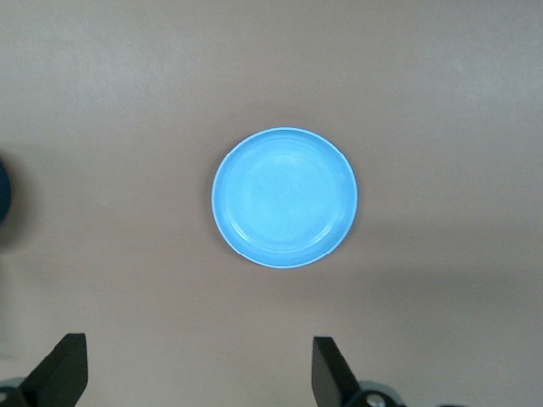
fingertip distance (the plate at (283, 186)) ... 39.4 centimeters.
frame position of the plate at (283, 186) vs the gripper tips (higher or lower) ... Higher.
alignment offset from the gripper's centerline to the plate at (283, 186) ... Right by 9.2 centimeters, up by 4.0 centimeters.
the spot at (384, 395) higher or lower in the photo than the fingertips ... Lower.
